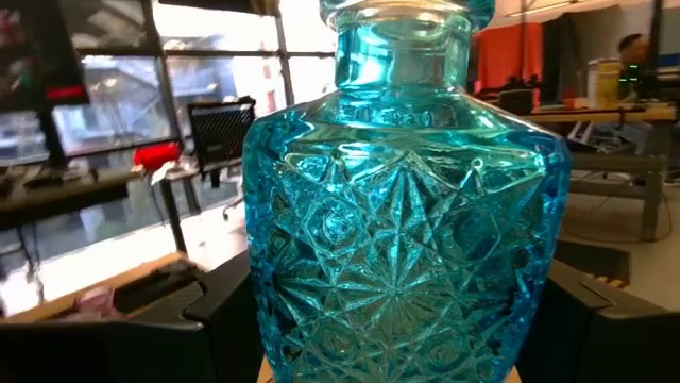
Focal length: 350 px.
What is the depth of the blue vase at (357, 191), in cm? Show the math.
Physical size: about 6.6 cm
Edges: (245, 191), (566, 191)
Size in the image = 566 - 245 = 321 px
Depth = focal length * physical size / size in the image = 350 * 6.6 / 321 = 7.2 cm
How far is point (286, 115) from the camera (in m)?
0.076
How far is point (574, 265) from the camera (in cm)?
208.4
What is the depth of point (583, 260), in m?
2.123
